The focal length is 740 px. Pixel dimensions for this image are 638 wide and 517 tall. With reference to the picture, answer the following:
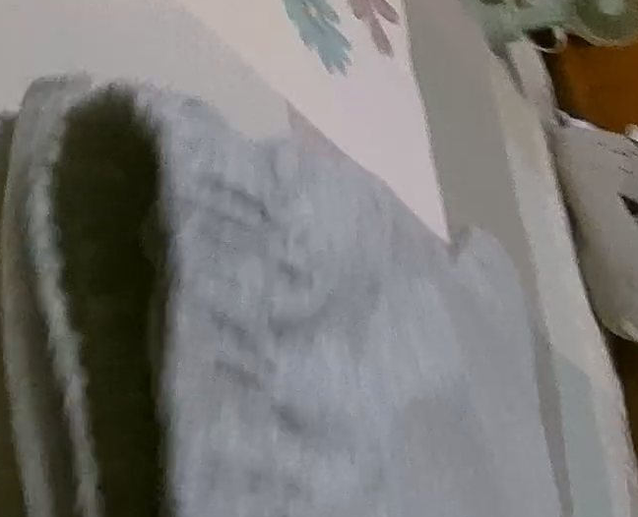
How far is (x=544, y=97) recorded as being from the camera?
116.2 centimetres

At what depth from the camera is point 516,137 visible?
78.1 centimetres

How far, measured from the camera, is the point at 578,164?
974 millimetres

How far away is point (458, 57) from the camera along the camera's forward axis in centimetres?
64.5

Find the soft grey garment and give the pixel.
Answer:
(327, 374)

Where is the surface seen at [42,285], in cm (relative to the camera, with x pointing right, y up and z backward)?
(-4.4, -0.3, -11.2)

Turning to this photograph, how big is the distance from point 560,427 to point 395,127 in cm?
31.1

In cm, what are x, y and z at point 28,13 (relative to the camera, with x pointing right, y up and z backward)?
(-7.3, 6.5, -16.9)

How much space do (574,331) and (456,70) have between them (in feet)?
1.061

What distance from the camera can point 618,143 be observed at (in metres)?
1.059

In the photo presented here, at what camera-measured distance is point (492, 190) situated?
0.592m

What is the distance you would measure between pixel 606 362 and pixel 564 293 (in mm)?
215

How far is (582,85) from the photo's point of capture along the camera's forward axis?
126.0cm

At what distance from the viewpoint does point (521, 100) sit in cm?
90.8

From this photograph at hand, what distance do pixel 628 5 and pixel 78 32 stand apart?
793 millimetres
